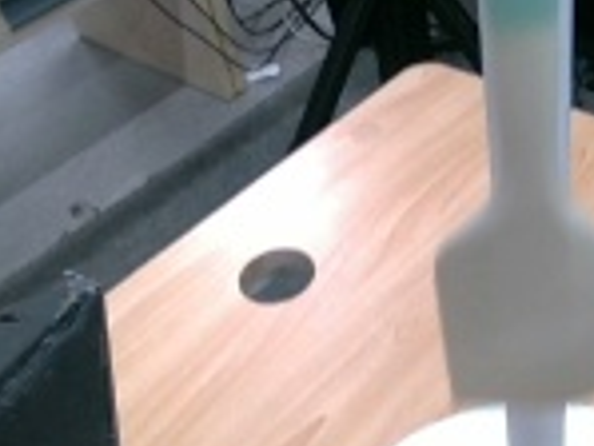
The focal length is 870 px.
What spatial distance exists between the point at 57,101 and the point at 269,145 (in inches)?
21.69

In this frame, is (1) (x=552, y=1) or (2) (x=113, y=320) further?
(2) (x=113, y=320)

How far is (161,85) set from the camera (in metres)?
1.963

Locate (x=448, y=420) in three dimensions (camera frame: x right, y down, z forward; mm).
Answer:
(78, 102, 436)

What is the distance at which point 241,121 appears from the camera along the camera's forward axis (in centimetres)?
179.5

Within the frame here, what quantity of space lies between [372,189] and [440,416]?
0.654 feet

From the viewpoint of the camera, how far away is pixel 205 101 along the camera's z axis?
1.881 metres

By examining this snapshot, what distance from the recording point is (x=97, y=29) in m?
2.117

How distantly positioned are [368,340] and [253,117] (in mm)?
1353

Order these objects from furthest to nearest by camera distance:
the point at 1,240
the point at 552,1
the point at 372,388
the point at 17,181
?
the point at 17,181
the point at 1,240
the point at 372,388
the point at 552,1

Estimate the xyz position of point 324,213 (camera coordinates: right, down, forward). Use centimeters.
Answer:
(2.0, -0.6, 59.4)

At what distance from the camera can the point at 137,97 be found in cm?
194.3

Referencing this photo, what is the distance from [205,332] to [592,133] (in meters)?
0.301

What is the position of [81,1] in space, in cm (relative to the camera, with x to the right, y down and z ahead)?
(-37.1, -38.5, 158.6)

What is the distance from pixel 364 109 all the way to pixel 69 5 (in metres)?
1.039

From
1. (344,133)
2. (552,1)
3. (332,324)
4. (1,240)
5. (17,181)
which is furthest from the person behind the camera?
(17,181)

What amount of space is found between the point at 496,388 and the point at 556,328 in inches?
0.88

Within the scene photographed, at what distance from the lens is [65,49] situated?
2173mm

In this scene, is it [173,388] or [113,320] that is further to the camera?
[113,320]

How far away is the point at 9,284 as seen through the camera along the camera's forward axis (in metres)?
1.551

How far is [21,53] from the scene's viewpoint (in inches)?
86.67

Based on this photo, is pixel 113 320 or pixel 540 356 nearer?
pixel 540 356

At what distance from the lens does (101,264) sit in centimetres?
156.2
